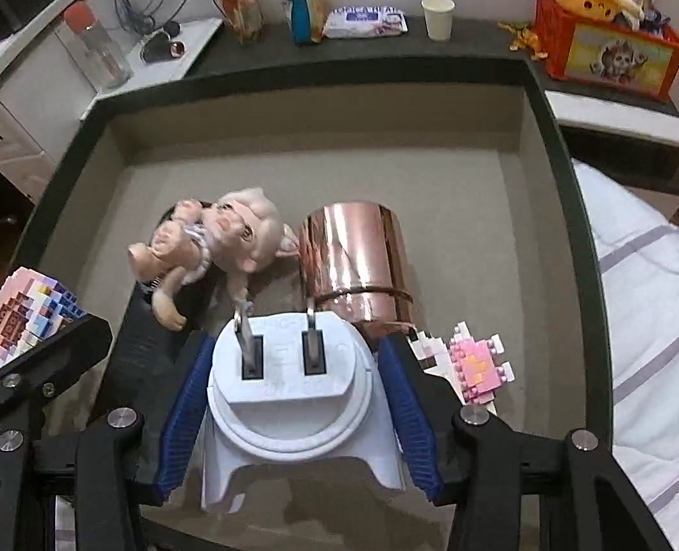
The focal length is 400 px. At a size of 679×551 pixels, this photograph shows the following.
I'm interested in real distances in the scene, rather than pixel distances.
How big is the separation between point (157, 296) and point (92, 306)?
94mm

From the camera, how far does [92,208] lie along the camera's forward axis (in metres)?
0.23

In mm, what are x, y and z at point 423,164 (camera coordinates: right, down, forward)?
(50, -63, 219)

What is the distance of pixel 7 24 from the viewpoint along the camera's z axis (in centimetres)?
55.1

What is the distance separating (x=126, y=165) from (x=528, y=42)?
878 mm

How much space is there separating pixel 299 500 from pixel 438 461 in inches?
4.21

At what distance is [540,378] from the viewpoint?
6.08 inches

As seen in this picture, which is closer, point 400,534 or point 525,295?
point 400,534

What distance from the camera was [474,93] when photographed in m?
0.20

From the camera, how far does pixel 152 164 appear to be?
255mm

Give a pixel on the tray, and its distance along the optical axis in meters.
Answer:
[585, 252], 0.129 meters

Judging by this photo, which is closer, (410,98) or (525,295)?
(525,295)

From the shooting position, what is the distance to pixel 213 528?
14.9 centimetres

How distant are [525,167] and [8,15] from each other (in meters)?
1.09

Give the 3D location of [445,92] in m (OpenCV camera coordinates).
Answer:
(0.061, -0.101, 0.199)

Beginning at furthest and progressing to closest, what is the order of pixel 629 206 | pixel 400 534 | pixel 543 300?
pixel 629 206 > pixel 543 300 > pixel 400 534

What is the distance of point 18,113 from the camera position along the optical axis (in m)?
0.62

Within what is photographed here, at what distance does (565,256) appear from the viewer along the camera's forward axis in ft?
0.48
